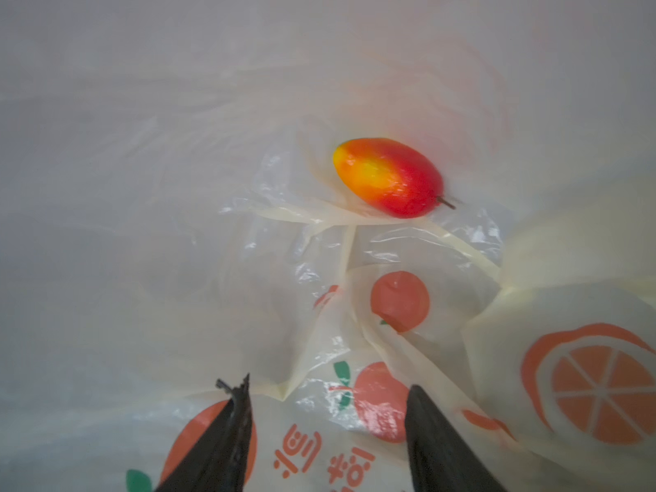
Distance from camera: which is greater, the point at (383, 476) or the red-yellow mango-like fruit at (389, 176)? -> red-yellow mango-like fruit at (389, 176)
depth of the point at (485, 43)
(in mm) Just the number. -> 293
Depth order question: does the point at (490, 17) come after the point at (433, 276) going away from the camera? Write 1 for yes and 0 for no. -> 1
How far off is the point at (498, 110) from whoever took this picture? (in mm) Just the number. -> 252
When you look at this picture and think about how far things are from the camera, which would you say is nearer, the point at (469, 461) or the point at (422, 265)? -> point at (469, 461)
